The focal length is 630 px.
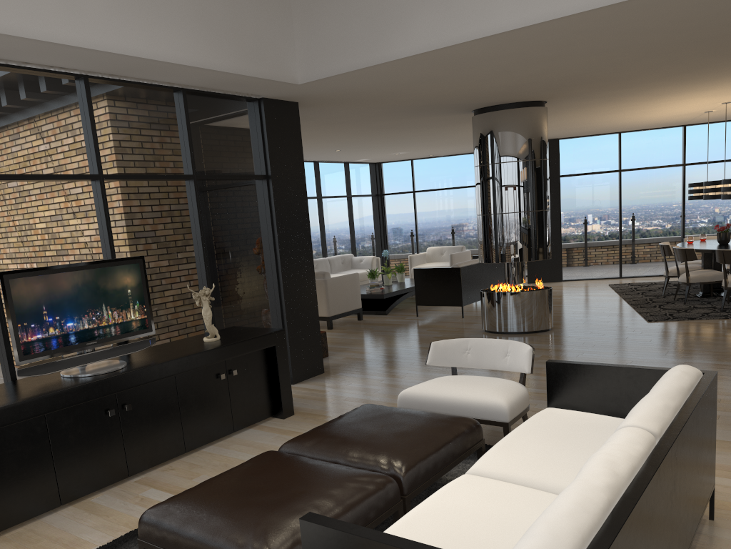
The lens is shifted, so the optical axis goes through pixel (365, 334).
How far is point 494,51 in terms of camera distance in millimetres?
4780

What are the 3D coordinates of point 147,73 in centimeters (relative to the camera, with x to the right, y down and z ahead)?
(-159, -190, 460)

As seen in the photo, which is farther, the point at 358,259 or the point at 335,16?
the point at 358,259

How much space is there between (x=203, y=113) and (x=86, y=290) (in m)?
2.10

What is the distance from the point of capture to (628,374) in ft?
10.3

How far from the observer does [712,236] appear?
10317 millimetres

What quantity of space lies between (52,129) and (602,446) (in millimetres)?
4126

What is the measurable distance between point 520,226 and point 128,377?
512 centimetres

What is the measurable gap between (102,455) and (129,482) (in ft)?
0.91

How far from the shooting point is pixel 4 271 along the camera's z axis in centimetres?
368

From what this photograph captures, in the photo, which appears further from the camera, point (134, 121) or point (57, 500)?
point (134, 121)

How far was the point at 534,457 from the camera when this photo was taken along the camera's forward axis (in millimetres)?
2727

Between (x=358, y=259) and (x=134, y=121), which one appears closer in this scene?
(x=134, y=121)

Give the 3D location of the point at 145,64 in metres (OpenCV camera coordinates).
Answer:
(-1.52, -1.86, 4.34)

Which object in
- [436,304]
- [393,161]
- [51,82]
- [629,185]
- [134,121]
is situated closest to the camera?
[51,82]

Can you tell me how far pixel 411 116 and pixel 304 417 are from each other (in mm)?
4293

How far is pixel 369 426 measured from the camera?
3396mm

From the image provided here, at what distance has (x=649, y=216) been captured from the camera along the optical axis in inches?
469

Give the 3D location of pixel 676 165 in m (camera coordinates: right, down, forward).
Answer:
(5.71, -3.11, 11.58)

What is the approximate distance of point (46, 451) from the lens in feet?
12.2

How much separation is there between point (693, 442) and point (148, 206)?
13.7ft

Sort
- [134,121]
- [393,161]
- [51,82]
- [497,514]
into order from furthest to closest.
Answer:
[393,161]
[134,121]
[51,82]
[497,514]

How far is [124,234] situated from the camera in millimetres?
4835
